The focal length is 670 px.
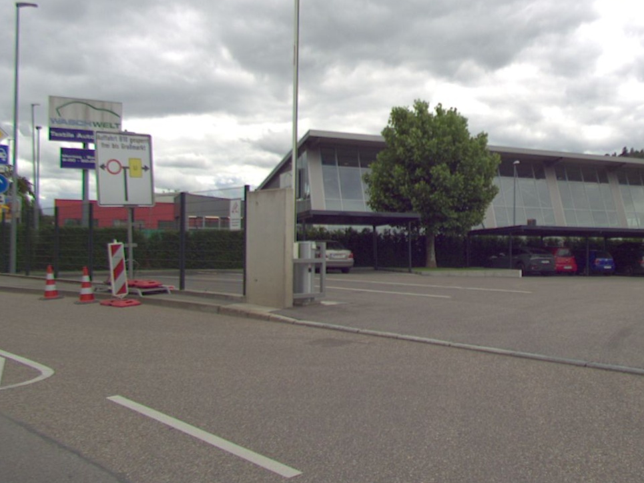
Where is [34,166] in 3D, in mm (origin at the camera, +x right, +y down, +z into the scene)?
(-19547, -5100, 50001)

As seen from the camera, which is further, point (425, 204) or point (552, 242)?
point (552, 242)

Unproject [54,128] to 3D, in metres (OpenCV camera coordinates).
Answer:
(-15.85, -6.67, 43.34)

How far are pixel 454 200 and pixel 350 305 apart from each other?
70.5 feet

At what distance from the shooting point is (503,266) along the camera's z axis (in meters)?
34.0

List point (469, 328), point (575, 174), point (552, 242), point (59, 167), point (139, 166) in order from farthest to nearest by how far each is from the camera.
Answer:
point (575, 174) → point (59, 167) → point (552, 242) → point (139, 166) → point (469, 328)

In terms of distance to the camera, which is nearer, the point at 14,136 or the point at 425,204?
the point at 14,136

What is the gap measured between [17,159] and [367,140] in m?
29.0

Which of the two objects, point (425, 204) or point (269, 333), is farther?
point (425, 204)

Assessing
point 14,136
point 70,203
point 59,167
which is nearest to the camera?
point 14,136

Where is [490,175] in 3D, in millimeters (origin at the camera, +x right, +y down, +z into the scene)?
(8864, -3341, 33916)

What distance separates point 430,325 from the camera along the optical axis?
10.0m

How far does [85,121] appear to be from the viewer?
43903 mm

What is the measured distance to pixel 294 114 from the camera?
497 inches

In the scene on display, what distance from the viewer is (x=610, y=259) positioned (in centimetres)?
3480

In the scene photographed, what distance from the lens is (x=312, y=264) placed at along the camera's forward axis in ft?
41.0

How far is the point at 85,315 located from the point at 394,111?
24.0 meters

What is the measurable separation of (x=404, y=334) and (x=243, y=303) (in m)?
4.35

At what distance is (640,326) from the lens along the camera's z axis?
9.22 m

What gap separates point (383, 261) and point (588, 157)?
103 feet

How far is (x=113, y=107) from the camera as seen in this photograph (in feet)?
146

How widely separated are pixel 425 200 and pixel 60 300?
19.8 m

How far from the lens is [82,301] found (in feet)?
49.8
